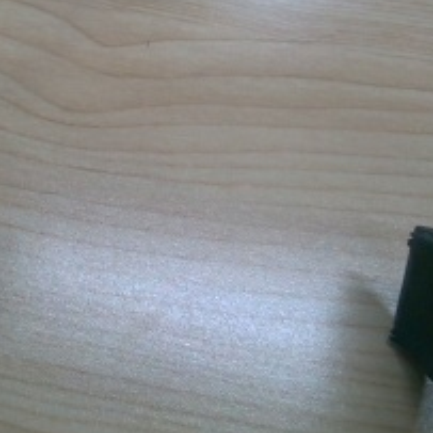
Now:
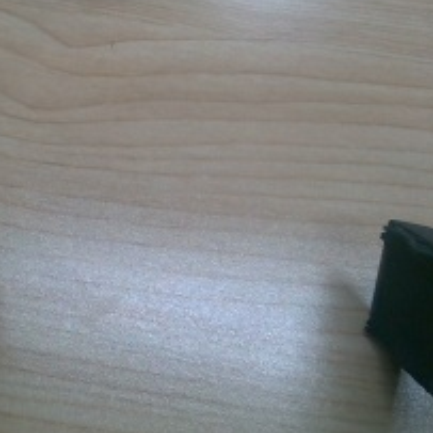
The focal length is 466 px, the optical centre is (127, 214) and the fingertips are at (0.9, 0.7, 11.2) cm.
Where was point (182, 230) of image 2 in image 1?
[226, 242]
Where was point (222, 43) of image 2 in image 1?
[262, 45]
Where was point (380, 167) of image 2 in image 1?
[431, 179]
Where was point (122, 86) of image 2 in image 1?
[160, 88]
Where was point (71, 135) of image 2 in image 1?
[108, 140]
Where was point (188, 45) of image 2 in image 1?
[227, 46]
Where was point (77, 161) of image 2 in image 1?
[114, 167]
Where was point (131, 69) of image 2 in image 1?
[168, 70]
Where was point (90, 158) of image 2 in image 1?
[128, 165]
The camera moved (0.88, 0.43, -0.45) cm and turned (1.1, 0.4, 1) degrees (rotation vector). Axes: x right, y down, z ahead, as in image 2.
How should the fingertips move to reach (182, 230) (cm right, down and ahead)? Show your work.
Same point in image 1: (226, 242)
Lens distortion: small
Corrected for the turn = (226, 242) rotated by (-1.1, -0.4, -1) degrees = (223, 249)
Shift in x = 223 - 182 = 41 px
Pixels from centre = 223 - 127 = 96 px
Depth = (focal length · move right - pixels from centre · move ahead) / shift = (466 · 0.88 - 96 · (-0.45)) / 41 = (410.08 - (-43.2)) / 41 = 453.28 / 41 = 11.1 cm
Right of the camera = (x - centre x) · depth / focal length = (182 - 127) · 11.1 / 466 = 1.3 cm
Down from the camera = (y - centre y) · depth / focal length = (230 - 214) · 11.1 / 466 = 0.4 cm
Offset = (right, down, depth) - fingertips = (1.3, 0.4, 11.1) - (0.9, 0.7, 11.2) = (0.4, -0.3, -0.1) cm
Between the fingers? yes
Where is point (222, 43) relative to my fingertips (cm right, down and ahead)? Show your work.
Same point in image 1: (262, 45)
Lens distortion: small
Corrected for the turn = (262, 45) rotated by (-1.1, -0.4, -1) degrees = (255, 53)
Shift in x = 255 - 222 = 33 px
Pixels from centre = 255 - 127 = 128 px
Depth = (focal length · move right - pixels from centre · move ahead) / shift = (466 · 0.88 - 128 · (-0.45)) / 33 = (410.08 - (-57.6)) / 33 = 467.68 / 33 = 14.2 cm
Right of the camera = (x - centre x) · depth / focal length = (222 - 127) · 14.2 / 466 = 2.9 cm
Down from the camera = (y - centre y) · depth / focal length = (43 - 214) · 14.2 / 466 = -5.2 cm
Offset = (right, down, depth) - fingertips = (2.9, -5.2, 14.2) - (0.9, 0.7, 11.2) = (2.0, -5.9, 3.0) cm
Between the fingers? no
